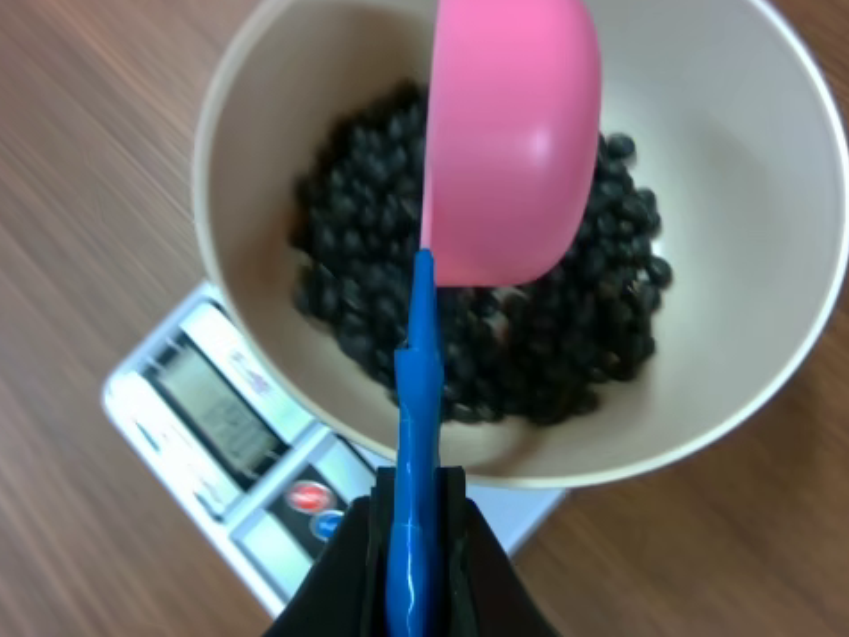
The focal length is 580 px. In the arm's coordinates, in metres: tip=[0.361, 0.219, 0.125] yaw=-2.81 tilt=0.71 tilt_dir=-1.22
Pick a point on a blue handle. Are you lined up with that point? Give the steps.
Blue handle: at (412, 550)
Spot straight below the gripper: (415, 527)
Gap right in the image: about 0.001 m
Gap up in the image: about -0.001 m
Image right, in the arm's axes = (cos(yaw), sin(yaw)) = (cos(-2.81), sin(-2.81)) = (-0.946, -0.326)
Image up, in the arm's axes = (-sin(yaw), cos(yaw)) = (0.326, -0.946)
Move = gap right * image right + gap up * image up = 0.001 * (-0.946, -0.326) + (-0.001) * (0.326, -0.946) = (-0.001, 0.001) m
Goal = tip + move = (0.361, 0.219) + (-0.001, 0.001) = (0.360, 0.220) m
Length of the move = sqrt((-0.001)^2 + 0.001^2) = 0.001 m
Lined up (within 0.02 m)? 0.001 < 0.02, so yes
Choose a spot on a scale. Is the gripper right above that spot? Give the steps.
Scale: at (263, 475)
Spot straight below the gripper: (415, 527)
Gap right in the image: about -0.058 m
Gap up in the image: about 0.008 m
Image right, in the arm's axes = (cos(yaw), sin(yaw)) = (cos(-2.81), sin(-2.81)) = (-0.946, -0.326)
Image up, in the arm's axes = (-sin(yaw), cos(yaw)) = (0.326, -0.946)
Move = gap right * image right + gap up * image up = -0.058 * (-0.946, -0.326) + 0.008 * (0.326, -0.946) = (0.057, 0.011) m
Goal = tip + move = (0.361, 0.219) + (0.057, 0.011) = (0.418, 0.230) m
Length of the move = sqrt(0.057^2 + 0.011^2) = 0.058 m
Lined up (within 0.02 m)? 0.058 >= 0.02, so no
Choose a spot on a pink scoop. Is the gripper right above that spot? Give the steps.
Pink scoop: at (516, 68)
Spot straight below the gripper: (415, 527)
Gap right in the image: about 0.018 m
Gap up in the image: about 0.080 m
Image right, in the arm's axes = (cos(yaw), sin(yaw)) = (cos(-2.81), sin(-2.81)) = (-0.946, -0.326)
Image up, in the arm's axes = (-sin(yaw), cos(yaw)) = (0.326, -0.946)
Move = gap right * image right + gap up * image up = 0.018 * (-0.946, -0.326) + 0.080 * (0.326, -0.946) = (0.009, -0.082) m
Goal = tip + move = (0.361, 0.219) + (0.009, -0.082) = (0.370, 0.137) m
Length of the move = sqrt(0.009^2 + (-0.082)^2) = 0.082 m
Lined up (within 0.02 m)? 0.082 >= 0.02, so no
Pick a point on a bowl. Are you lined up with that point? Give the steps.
Bowl: at (714, 90)
Spot straight below the gripper: (415, 527)
Gap right in the image: about 0.089 m
Gap up in the image: about 0.123 m
Image right, in the arm's axes = (cos(yaw), sin(yaw)) = (cos(-2.81), sin(-2.81)) = (-0.946, -0.326)
Image up, in the arm's axes = (-sin(yaw), cos(yaw)) = (0.326, -0.946)
Move = gap right * image right + gap up * image up = 0.089 * (-0.946, -0.326) + 0.123 * (0.326, -0.946) = (-0.044, -0.145) m
Goal = tip + move = (0.361, 0.219) + (-0.044, -0.145) = (0.317, 0.074) m
Length of the move = sqrt((-0.044)^2 + (-0.145)^2) = 0.152 m
Lined up (within 0.02 m)? 0.152 >= 0.02, so no
